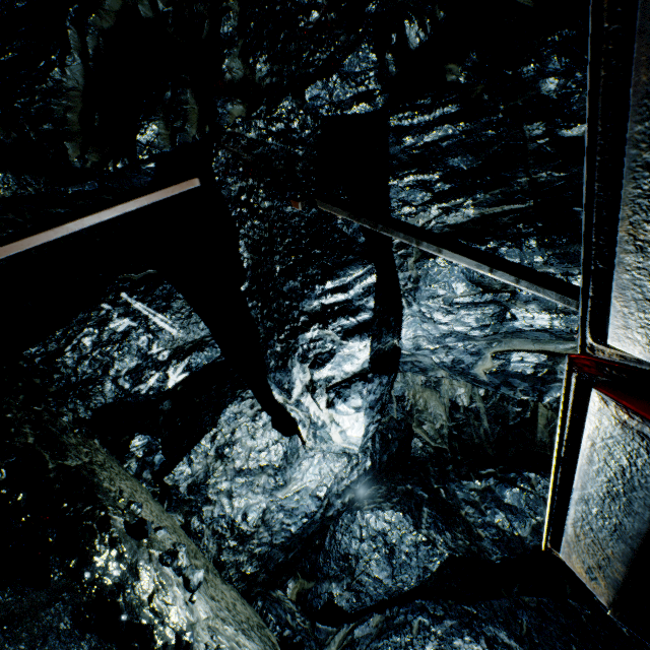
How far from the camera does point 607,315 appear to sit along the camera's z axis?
123cm

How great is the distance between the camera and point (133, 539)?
3.99 metres

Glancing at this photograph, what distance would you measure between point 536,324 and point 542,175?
7.24 ft

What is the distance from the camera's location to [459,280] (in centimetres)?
509

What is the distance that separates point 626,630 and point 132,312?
11262mm

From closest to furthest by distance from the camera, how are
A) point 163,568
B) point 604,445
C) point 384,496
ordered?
1. point 604,445
2. point 163,568
3. point 384,496

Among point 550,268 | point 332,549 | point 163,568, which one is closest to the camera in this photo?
point 163,568

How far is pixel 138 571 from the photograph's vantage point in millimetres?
3646

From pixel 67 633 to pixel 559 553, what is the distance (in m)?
3.46

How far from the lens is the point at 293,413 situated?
234 inches

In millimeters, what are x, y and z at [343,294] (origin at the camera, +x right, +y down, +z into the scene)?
(270, -445, 4672)

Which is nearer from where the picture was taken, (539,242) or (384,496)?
(539,242)

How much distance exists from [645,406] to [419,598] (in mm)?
8258

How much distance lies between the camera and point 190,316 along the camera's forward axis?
7.46 meters

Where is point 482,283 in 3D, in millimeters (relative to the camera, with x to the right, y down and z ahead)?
(2447, -637, 5035)

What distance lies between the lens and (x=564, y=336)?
510 centimetres

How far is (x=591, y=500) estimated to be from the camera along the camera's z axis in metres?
1.57

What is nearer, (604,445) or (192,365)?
(604,445)

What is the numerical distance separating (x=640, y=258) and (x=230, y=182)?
3.95 metres

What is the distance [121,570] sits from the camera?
349 centimetres

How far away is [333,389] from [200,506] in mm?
4011

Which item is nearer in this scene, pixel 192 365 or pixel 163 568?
pixel 163 568

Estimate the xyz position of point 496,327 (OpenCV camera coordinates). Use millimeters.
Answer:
(2876, 43, 5461)
